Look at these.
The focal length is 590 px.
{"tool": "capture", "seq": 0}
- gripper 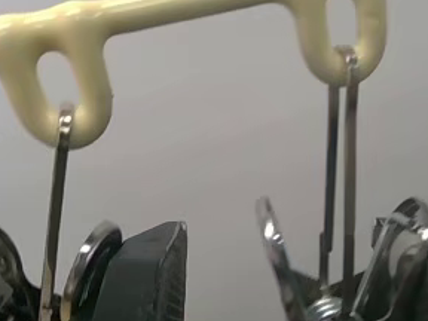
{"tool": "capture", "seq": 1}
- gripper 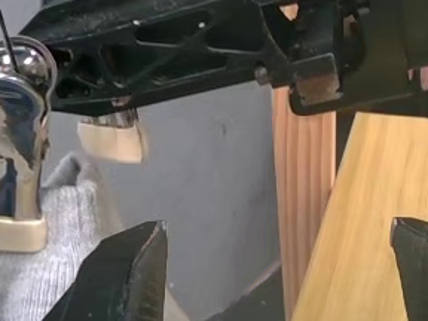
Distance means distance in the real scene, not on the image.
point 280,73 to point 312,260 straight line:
27.9 cm
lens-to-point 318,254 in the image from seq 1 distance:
38.8 cm
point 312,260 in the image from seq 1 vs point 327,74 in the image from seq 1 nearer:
Point 327,74 in the image from seq 1
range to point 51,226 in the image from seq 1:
13.1 cm
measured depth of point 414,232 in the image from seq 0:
8.2 cm
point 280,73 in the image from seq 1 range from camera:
12.3 cm
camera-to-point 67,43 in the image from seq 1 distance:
12.7 cm
